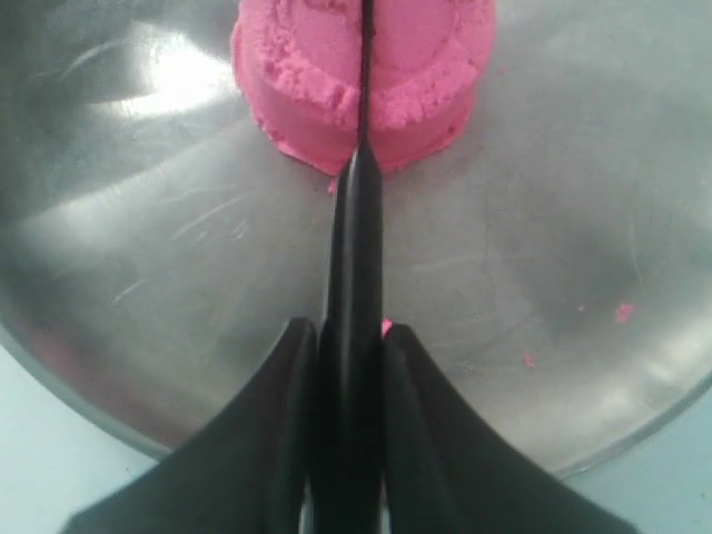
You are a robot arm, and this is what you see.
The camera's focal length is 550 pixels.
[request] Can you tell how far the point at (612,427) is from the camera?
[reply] 0.154m or so.
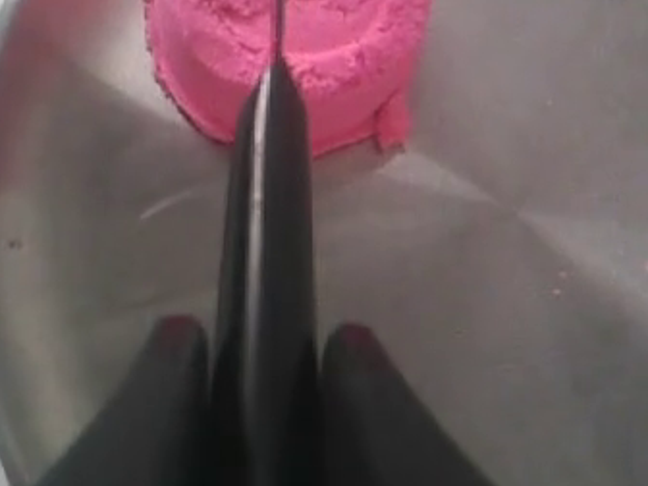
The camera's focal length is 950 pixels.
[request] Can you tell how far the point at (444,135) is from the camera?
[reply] 0.252m or so.
